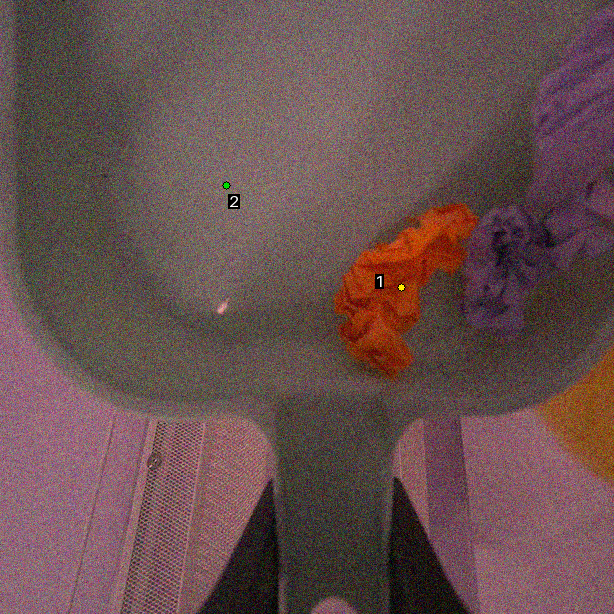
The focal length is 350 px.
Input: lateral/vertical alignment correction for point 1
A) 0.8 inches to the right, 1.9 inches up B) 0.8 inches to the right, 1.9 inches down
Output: A)
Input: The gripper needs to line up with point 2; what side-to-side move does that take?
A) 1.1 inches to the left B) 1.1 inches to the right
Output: A)
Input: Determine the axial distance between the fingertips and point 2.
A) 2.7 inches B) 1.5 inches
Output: B)
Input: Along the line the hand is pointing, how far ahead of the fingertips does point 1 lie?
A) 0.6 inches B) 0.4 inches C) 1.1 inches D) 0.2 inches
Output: C)
